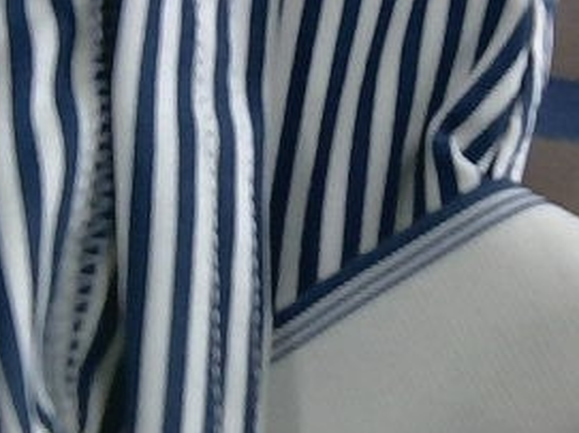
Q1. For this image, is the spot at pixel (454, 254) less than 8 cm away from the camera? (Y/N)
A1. N

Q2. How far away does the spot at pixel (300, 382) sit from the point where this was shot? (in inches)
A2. About 5.6 in

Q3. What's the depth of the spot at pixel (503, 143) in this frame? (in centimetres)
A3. About 14.4 cm

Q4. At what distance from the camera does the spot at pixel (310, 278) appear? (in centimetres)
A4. About 14.6 cm

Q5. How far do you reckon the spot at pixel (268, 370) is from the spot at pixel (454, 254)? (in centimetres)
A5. About 3.2 cm

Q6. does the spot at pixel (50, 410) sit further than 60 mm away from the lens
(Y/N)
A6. Y

